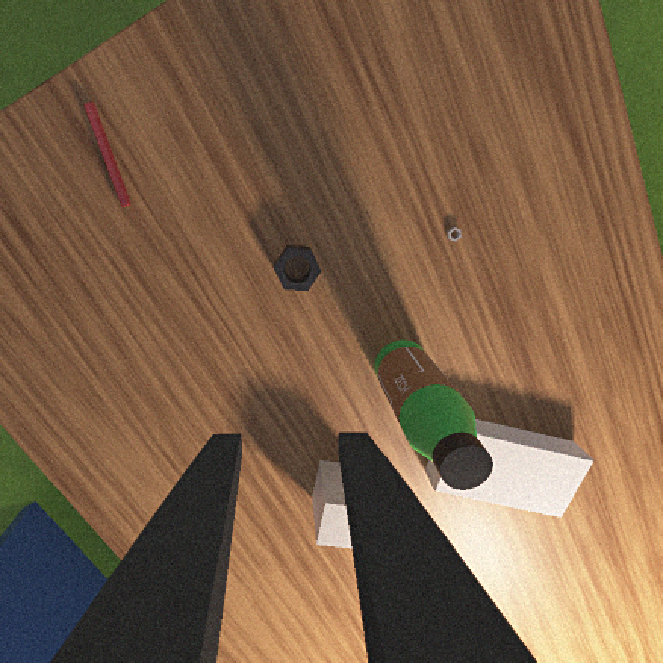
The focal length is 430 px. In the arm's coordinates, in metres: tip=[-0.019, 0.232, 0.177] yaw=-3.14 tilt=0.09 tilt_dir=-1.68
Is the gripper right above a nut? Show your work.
Nut: pixel (306, 277)
Spot straight below the gripper: (285, 268)
Gap right in the picture ≈ 0.016 m
Gap up in the picture ≈ -0.006 m
Picture right, in the arm's axes = (cos(yaw), sin(yaw)) = (cos(-3.14), sin(-3.14)) = (-1.000, -0.002)
Picture up, in the arm's axes = (-sin(yaw), cos(yaw)) = (0.002, -1.000)
Move = gap right * picture right + gap up * picture up = 0.016 * (-1.000, -0.002) + (-0.006) * (0.002, -1.000) = (-0.016, 0.006) m
New position = tip + move = (-0.019, 0.232) + (-0.016, 0.006) = (-0.035, 0.238) m
Distance to move = sqrt((-0.016)^2 + 0.006^2) = 0.017 m
Lined up (within 0.02 m)? 0.017 < 0.02, so yes
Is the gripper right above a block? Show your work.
Block: pixel (330, 507)
Spot straight below the gripper: (285, 268)
Gap right in the picture ≈ 0.035 m
Gap up in the picture ≈ -0.190 m
Picture right, in the arm's axes = (cos(yaw), sin(yaw)) = (cos(-3.14), sin(-3.14)) = (-1.000, -0.002)
Picture up, in the arm's axes = (-sin(yaw), cos(yaw)) = (0.002, -1.000)
Move = gap right * picture right + gap up * picture up = 0.035 * (-1.000, -0.002) + (-0.190) * (0.002, -1.000) = (-0.035, 0.190) m
New position = tip + move = (-0.019, 0.232) + (-0.035, 0.190) = (-0.054, 0.422) m
Distance to move = sqrt((-0.035)^2 + 0.190^2) = 0.193 m
Lined up (within 0.02 m)? 0.193 >= 0.02, so no
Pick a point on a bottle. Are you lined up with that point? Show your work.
Bottle: pixel (433, 415)
Spot straight below the gripper: (285, 268)
Gap right in the picture ≈ 0.090 m
Gap up in the picture ≈ -0.071 m
Picture right, in the arm's axes = (cos(yaw), sin(yaw)) = (cos(-3.14), sin(-3.14)) = (-1.000, -0.002)
Picture up, in the arm's axes = (-sin(yaw), cos(yaw)) = (0.002, -1.000)
Move = gap right * picture right + gap up * picture up = 0.090 * (-1.000, -0.002) + (-0.071) * (0.002, -1.000) = (-0.090, 0.071) m
New position = tip + move = (-0.019, 0.232) + (-0.090, 0.071) = (-0.109, 0.303) m
Distance to move = sqrt((-0.090)^2 + 0.071^2) = 0.115 m
Lined up (within 0.02 m)? 0.115 >= 0.02, so no
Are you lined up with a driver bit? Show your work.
Driver bit: pixel (106, 153)
Spot straight below the gripper: (285, 268)
Gap right in the picture ≈ -0.128 m
Gap up in the picture ≈ 0.086 m
Picture right, in the arm's axes = (cos(yaw), sin(yaw)) = (cos(-3.14), sin(-3.14)) = (-1.000, -0.002)
Picture up, in the arm's axes = (-sin(yaw), cos(yaw)) = (0.002, -1.000)
Move = gap right * picture right + gap up * picture up = -0.128 * (-1.000, -0.002) + 0.086 * (0.002, -1.000) = (0.128, -0.086) m
New position = tip + move = (-0.019, 0.232) + (0.128, -0.086) = (0.109, 0.146) m
Distance to move = sqrt(0.128^2 + (-0.086)^2) = 0.154 m
Lined up (within 0.02 m)? 0.154 >= 0.02, so no
